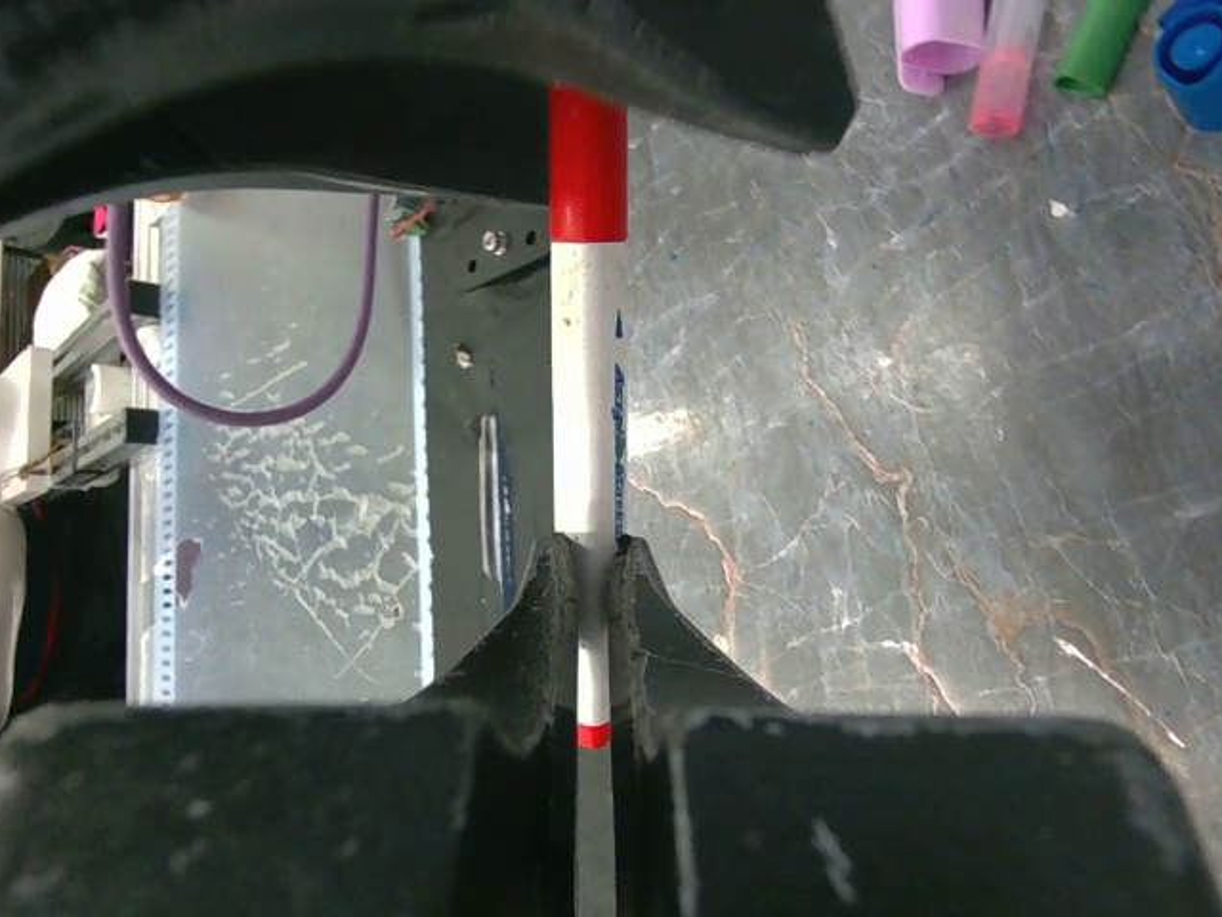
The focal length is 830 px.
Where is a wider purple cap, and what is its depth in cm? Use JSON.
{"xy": [959, 42], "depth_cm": 21.5}
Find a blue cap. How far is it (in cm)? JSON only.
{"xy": [1200, 52], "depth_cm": 16.6}
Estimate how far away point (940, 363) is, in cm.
22.9
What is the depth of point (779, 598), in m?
0.261
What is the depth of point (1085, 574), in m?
0.201
